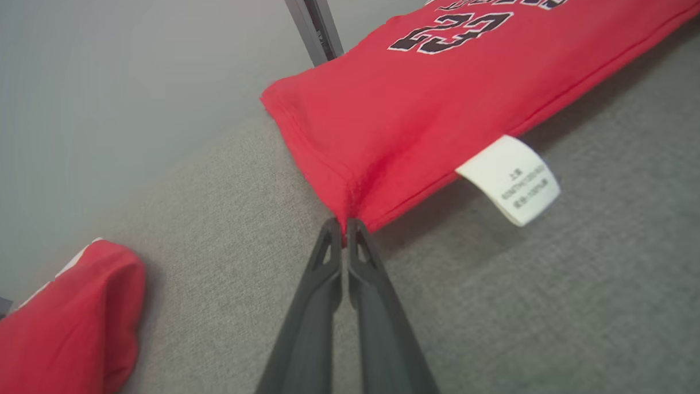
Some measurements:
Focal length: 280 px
[request] Estimate the real-world distance between the red jersey near <441, 91> and point <189, 31>. Roughly is fine.
[reply] 47 centimetres or so.
[request] Measure how far point <400, 96> and point <82, 49> are from each other. Roughly is fine.
[reply] Looks like 52 centimetres.
[request] So is the red jersey near <441, 91> further from the camera than 40 centimetres, would you say?
[reply] no
[request] What's the distance from my viewpoint to point <189, 31>? Roughly is fine.
[reply] About 45 centimetres from the camera.
[request] What is the distance between the camera and point <245, 149>? Roughly is fine.
[reply] It's about 26 centimetres away.
